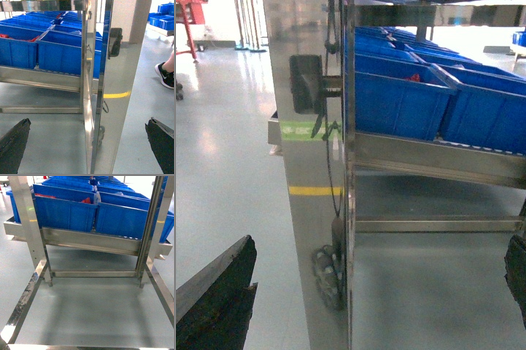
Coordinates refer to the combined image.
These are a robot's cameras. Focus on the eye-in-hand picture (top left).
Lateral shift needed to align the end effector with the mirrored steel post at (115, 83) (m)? Right by 0.042 m.
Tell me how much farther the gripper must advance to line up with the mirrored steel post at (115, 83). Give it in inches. 3.4 in.
